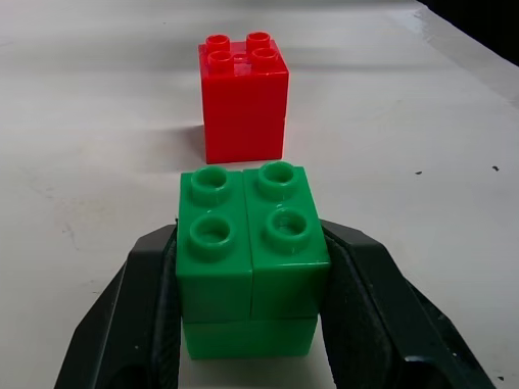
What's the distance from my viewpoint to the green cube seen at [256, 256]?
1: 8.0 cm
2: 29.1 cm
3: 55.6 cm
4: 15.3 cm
1
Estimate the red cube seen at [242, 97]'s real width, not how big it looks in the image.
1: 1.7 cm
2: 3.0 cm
2
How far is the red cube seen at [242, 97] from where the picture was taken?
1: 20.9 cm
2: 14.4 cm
2
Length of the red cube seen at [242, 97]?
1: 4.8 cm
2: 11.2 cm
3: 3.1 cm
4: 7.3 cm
1
